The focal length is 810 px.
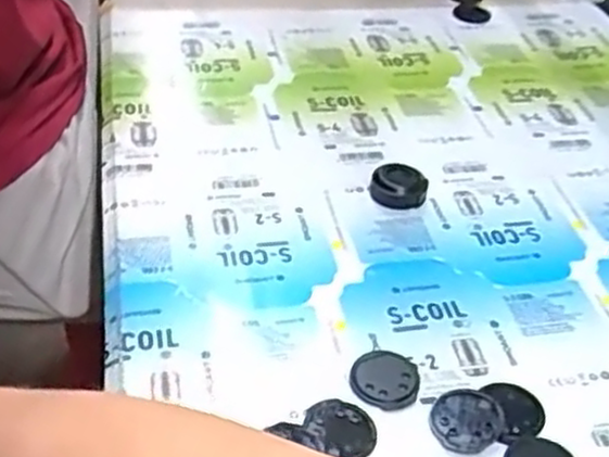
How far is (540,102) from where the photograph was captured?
537 mm

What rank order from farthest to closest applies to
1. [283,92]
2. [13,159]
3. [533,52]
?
[13,159] > [533,52] > [283,92]

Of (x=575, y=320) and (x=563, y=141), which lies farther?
(x=563, y=141)

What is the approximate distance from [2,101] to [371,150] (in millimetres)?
357

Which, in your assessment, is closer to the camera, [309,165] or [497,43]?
[309,165]

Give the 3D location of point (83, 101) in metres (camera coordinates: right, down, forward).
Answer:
(-0.202, -0.116, 0.740)

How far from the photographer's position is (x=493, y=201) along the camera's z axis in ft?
1.479

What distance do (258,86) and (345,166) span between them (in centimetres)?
10.2

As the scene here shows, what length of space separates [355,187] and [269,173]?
0.049 m

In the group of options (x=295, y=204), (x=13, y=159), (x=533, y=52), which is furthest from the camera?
(x=13, y=159)

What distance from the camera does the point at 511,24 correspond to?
0.622 metres

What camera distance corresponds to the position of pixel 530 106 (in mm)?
534

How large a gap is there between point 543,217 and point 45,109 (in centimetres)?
45.9

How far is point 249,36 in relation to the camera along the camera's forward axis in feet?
1.932

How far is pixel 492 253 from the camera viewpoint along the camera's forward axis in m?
0.418

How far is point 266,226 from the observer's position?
16.86 inches

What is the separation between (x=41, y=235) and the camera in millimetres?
704

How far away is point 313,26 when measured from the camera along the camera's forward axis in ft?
1.989

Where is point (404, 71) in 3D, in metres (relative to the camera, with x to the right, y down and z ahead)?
(0.069, -0.109, 0.562)

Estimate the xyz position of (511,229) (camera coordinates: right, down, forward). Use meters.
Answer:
(0.111, 0.001, 0.433)

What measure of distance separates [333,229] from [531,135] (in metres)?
0.162

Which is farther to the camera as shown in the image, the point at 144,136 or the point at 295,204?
the point at 144,136

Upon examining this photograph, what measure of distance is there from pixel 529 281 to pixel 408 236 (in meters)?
0.067
